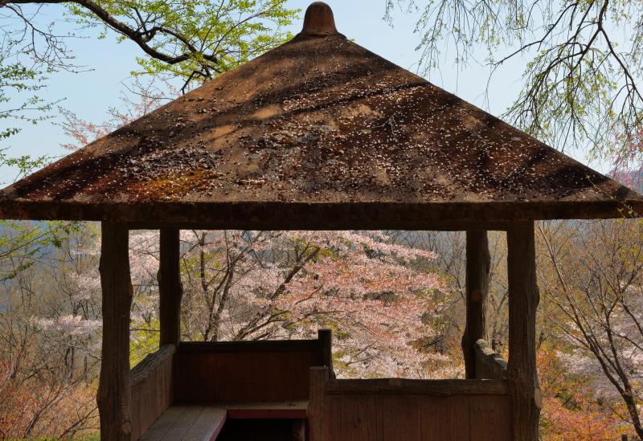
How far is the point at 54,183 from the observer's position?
9.91 ft

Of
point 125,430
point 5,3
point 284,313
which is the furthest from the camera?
point 284,313

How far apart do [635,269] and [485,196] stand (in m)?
7.83

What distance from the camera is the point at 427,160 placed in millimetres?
3131

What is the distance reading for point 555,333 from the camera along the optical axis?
1314 cm

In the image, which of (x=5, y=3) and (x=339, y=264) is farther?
(x=339, y=264)

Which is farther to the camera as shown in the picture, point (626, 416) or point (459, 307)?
point (459, 307)

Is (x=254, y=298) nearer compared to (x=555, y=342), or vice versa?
(x=254, y=298)

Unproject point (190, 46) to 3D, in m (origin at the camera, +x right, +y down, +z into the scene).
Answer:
(-2.02, -2.70, 9.00)

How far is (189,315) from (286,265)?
216cm

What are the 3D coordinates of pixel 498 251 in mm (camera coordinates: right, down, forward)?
(5022, 865, 16453)

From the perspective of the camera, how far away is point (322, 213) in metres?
2.79

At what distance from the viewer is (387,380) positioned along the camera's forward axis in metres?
3.29

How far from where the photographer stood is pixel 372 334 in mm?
10055

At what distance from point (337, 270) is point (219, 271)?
208 cm

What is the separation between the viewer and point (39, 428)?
11.1 meters

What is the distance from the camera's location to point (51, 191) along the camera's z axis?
294 centimetres

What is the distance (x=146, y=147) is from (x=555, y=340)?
1462 centimetres

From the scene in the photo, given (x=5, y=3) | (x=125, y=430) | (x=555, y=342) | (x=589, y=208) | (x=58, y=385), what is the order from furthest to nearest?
(x=555, y=342) → (x=58, y=385) → (x=5, y=3) → (x=125, y=430) → (x=589, y=208)

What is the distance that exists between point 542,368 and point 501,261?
388 cm

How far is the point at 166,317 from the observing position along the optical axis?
5.33 metres

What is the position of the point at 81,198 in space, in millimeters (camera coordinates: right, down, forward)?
(-1181, -107, 2859)

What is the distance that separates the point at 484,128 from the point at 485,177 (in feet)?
1.98
